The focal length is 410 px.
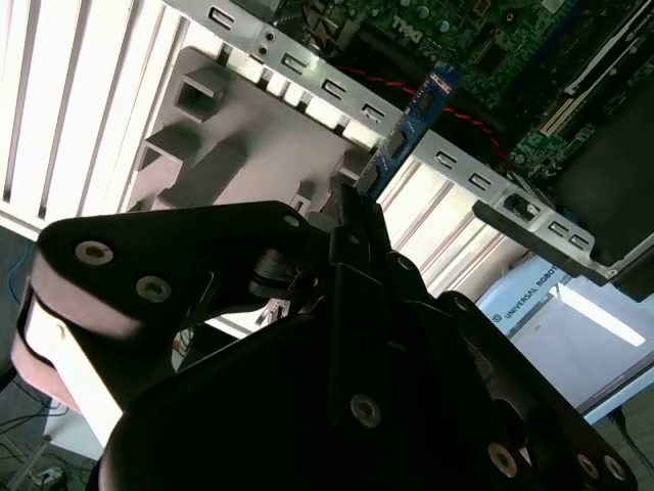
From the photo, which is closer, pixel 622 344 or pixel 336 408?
pixel 336 408

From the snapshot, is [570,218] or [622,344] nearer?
[570,218]

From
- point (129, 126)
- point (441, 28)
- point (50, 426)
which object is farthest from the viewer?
point (50, 426)

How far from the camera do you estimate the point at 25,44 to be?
35.9cm

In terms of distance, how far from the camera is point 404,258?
134 mm

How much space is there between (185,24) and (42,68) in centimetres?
14.8

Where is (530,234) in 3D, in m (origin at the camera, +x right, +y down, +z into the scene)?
(0.128, -0.005, 0.251)

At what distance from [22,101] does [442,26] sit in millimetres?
393

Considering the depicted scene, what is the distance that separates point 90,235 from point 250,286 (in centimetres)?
4.4

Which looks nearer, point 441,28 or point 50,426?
point 441,28

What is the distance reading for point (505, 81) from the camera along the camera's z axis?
32.7cm

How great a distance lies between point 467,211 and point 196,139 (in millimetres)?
272

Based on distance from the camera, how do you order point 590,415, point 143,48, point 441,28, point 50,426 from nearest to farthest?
point 441,28
point 143,48
point 590,415
point 50,426

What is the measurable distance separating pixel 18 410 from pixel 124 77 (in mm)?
2334

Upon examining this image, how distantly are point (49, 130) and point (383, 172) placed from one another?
15.61 inches

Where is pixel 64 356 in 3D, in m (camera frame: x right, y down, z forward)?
(-0.048, 0.021, 0.074)

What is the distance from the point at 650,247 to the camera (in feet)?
0.740

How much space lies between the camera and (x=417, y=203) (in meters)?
0.403

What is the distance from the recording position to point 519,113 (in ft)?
0.971

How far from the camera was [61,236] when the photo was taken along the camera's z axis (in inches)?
2.97

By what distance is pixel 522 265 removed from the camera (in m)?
0.399

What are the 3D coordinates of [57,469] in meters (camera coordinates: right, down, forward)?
(-1.503, 1.271, 2.244)

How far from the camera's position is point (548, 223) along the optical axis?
0.218 m
